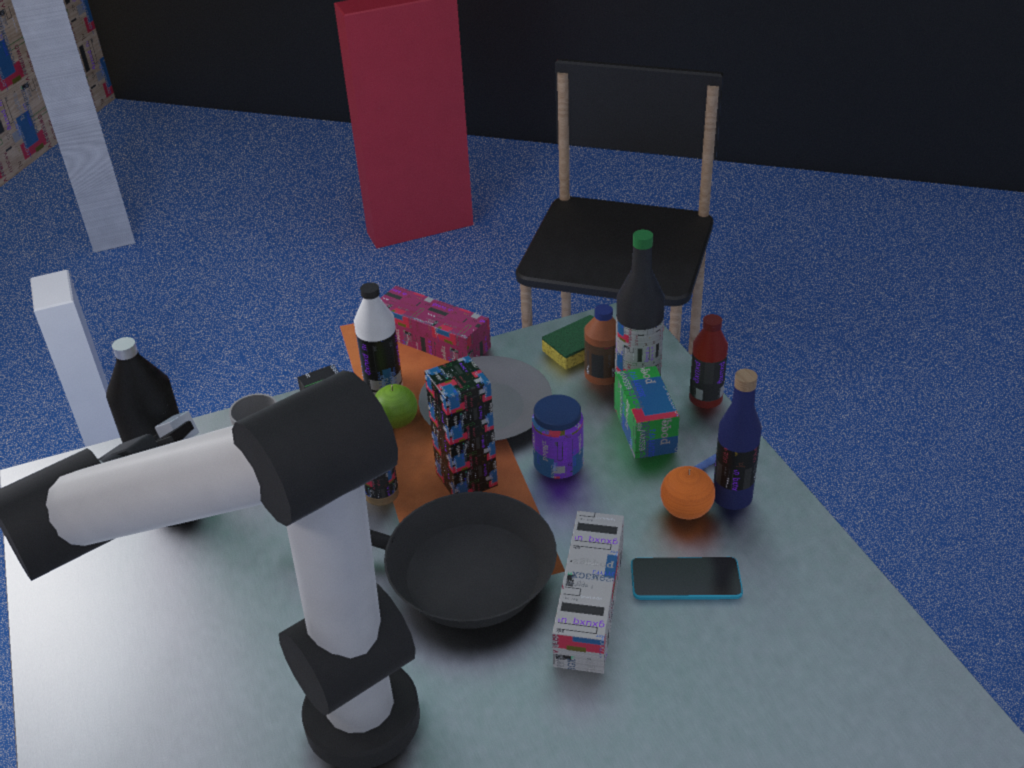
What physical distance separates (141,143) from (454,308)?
2940mm

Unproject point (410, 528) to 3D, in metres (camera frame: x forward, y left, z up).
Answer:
(1.610, 0.146, -0.208)

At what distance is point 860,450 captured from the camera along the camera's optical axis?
2.90 meters

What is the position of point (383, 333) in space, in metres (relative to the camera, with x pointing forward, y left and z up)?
(1.805, 0.207, 0.082)

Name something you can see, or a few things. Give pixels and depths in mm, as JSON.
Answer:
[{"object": "box", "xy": [646, 412], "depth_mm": 1717}]

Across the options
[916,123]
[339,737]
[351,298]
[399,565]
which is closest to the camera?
[339,737]

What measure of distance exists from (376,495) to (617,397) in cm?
42.2

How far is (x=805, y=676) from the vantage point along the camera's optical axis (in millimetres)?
1423

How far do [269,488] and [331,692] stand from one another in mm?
314

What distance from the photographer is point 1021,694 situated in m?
2.31

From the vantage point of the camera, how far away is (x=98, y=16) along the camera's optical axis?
4546 millimetres

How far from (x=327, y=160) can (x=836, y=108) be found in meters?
1.87

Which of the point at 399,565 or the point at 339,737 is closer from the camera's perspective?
the point at 339,737

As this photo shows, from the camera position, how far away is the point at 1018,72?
3.62 meters

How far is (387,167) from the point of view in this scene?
3590 mm

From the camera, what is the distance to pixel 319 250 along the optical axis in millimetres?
3763

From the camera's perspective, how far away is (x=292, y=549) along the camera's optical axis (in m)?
1.15

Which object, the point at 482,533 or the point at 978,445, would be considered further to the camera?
the point at 978,445
